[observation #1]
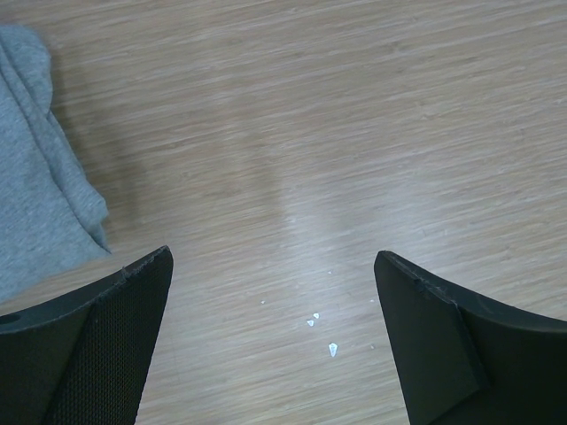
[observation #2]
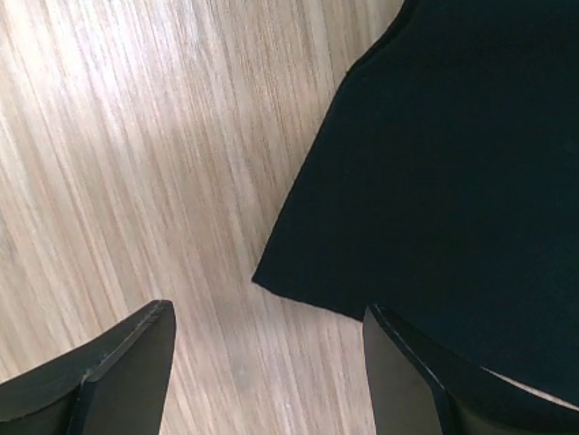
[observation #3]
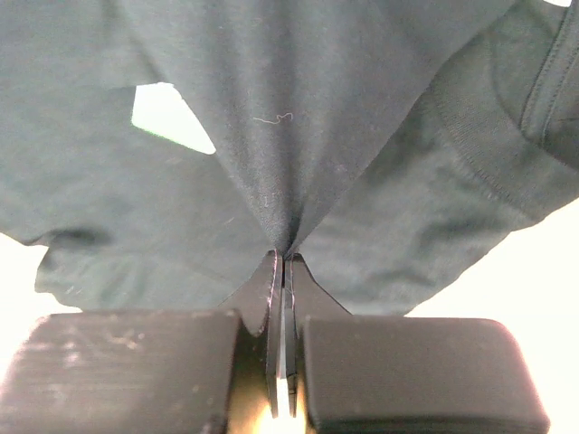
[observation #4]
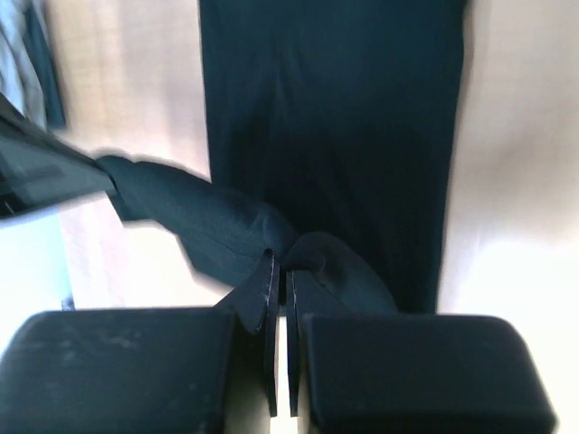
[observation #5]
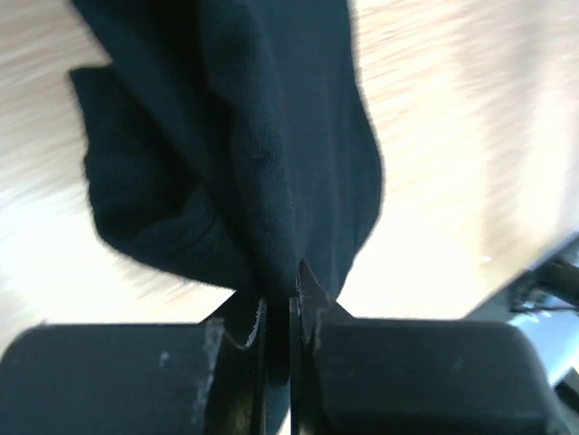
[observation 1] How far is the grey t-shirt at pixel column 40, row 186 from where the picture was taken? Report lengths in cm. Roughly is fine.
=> 27 cm
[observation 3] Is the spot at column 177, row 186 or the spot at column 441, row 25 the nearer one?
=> The spot at column 441, row 25
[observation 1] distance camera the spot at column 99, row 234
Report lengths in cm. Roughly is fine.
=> 31 cm
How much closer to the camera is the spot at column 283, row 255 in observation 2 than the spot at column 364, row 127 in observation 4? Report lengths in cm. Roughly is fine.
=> 5 cm
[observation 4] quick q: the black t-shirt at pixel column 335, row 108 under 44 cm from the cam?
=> Yes
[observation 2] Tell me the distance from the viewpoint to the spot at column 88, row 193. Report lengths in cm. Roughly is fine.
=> 16 cm
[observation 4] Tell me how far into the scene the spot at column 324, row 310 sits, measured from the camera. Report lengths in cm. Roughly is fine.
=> 8 cm
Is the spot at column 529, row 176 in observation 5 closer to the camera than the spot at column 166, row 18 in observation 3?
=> No
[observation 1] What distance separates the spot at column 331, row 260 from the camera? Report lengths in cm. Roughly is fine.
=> 39 cm
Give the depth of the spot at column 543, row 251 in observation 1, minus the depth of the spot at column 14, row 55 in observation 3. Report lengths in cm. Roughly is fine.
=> 21 cm
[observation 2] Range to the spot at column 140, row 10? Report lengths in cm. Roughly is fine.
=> 15 cm
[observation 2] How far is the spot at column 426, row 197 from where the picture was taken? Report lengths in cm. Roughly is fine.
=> 17 cm
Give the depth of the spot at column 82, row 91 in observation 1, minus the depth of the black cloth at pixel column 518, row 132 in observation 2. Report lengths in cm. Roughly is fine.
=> 19 cm
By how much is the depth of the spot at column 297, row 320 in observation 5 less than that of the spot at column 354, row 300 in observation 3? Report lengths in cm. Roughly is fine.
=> 13 cm
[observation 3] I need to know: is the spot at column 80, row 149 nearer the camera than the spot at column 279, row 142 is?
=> No
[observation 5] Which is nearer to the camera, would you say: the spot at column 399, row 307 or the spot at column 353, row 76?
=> The spot at column 353, row 76
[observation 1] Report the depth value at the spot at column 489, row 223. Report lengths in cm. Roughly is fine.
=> 40 cm
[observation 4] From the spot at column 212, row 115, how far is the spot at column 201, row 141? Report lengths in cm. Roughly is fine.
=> 3 cm
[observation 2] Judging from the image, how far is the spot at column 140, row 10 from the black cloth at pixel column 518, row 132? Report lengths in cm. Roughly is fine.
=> 11 cm
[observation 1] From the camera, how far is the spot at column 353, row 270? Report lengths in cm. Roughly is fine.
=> 39 cm
